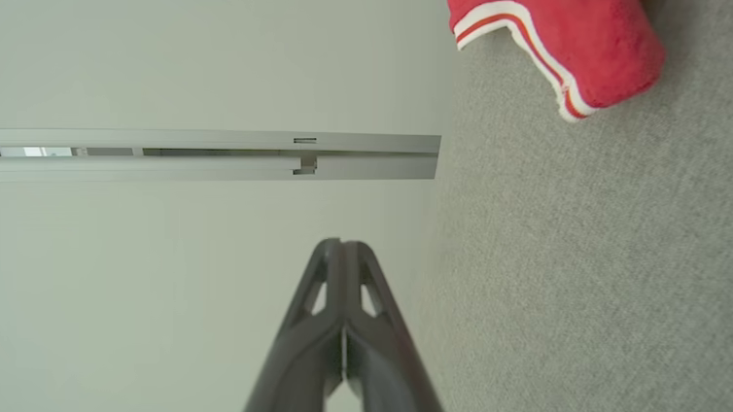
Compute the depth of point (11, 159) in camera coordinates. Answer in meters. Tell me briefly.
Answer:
Around 0.598 m.
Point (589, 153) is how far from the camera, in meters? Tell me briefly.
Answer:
Its depth is about 0.204 m.
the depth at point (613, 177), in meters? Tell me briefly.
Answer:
Close to 0.191 m.
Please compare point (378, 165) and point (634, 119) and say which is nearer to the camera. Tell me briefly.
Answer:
It's point (634, 119).
